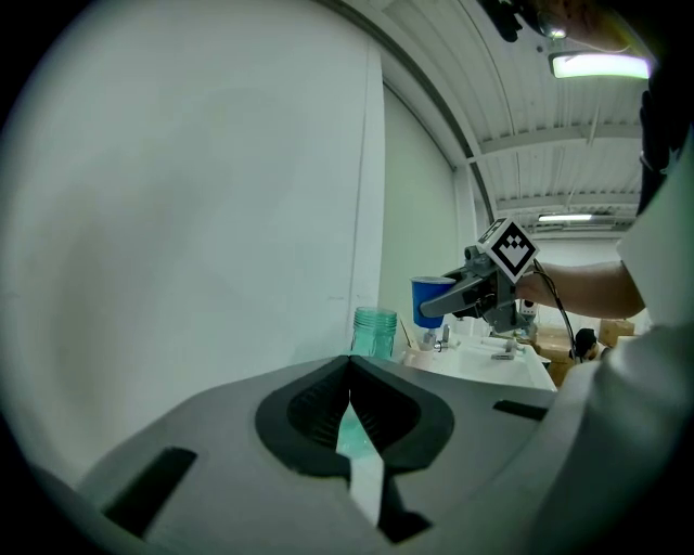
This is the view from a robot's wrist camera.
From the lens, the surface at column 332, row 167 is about 0.319 meters away.
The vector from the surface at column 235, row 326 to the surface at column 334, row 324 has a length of 0.183 meters.
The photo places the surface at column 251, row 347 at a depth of 0.225 meters.
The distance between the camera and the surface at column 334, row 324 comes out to 0.327 meters.
